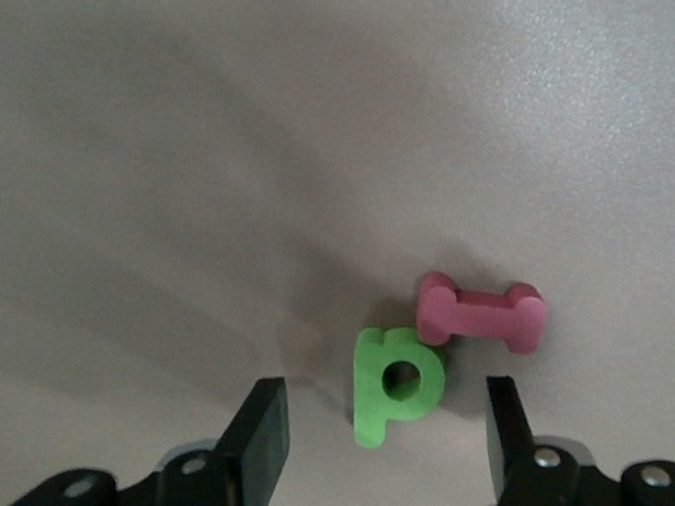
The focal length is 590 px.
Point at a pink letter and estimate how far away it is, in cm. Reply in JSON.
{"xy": [482, 311], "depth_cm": 14.8}
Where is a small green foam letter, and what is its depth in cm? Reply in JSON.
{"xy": [396, 387], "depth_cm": 15.9}
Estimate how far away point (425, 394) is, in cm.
15.4
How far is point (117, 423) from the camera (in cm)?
16.1
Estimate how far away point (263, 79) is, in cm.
13.8
